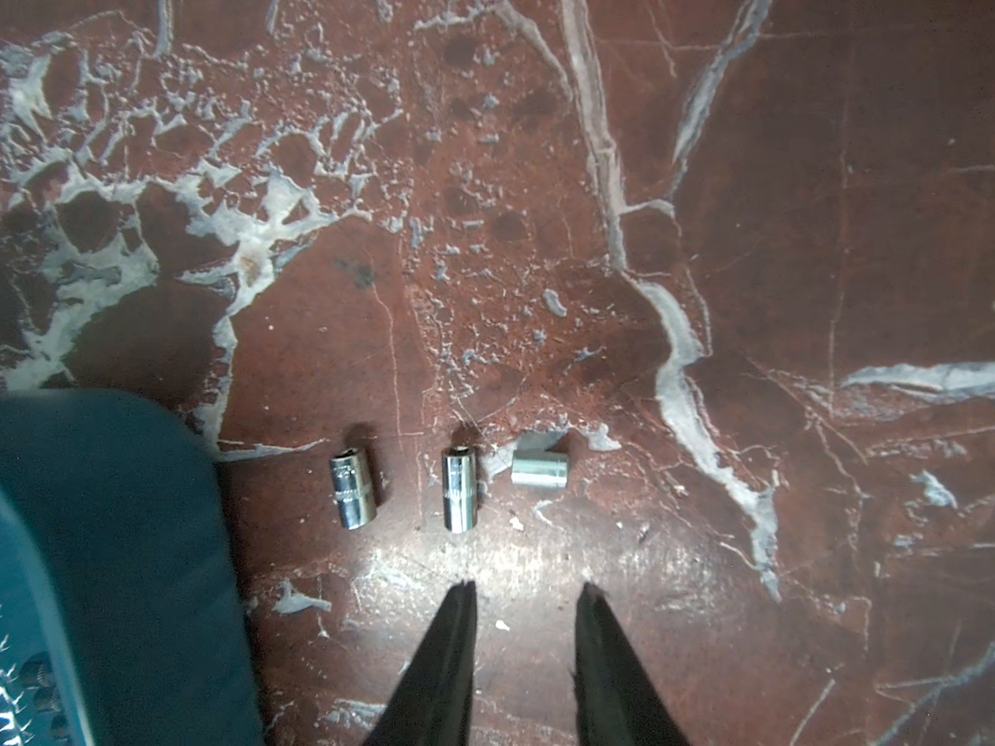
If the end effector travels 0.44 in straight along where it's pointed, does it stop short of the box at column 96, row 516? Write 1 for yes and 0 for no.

1

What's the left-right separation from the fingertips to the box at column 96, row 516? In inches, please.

left: 4.7

